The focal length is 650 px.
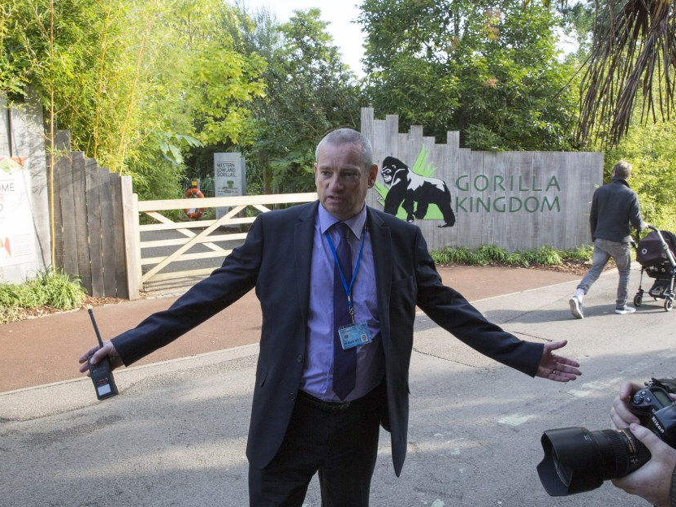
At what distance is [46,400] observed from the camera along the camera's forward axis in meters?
5.78

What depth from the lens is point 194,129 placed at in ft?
65.3

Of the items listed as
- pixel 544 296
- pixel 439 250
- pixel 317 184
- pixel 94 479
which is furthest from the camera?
pixel 439 250

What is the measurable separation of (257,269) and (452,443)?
8.83ft

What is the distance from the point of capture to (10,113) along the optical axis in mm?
8661

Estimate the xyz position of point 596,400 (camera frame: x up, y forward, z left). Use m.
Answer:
(-1.28, 5.72, -2.26)

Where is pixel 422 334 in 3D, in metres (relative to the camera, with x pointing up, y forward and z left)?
(-0.99, 7.98, -1.03)

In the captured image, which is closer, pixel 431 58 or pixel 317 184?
pixel 317 184

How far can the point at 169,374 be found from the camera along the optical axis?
653cm

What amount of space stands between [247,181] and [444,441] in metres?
19.8

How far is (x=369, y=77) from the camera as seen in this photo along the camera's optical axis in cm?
1596

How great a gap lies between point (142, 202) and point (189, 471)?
645 centimetres

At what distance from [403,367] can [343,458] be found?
0.46 metres

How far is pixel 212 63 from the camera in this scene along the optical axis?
62.1 ft

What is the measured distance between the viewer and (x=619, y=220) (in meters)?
8.99

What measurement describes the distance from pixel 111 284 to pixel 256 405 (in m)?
7.55

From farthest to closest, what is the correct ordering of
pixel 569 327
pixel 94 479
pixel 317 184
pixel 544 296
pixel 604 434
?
pixel 544 296, pixel 569 327, pixel 94 479, pixel 317 184, pixel 604 434

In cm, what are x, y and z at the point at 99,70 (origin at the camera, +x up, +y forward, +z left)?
(264, 924, 344)

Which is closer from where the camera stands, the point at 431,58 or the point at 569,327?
the point at 569,327

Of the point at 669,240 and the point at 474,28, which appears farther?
the point at 474,28

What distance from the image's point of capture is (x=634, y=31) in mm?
3597

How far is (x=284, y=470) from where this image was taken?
2649 millimetres

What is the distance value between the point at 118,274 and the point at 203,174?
17.7 meters
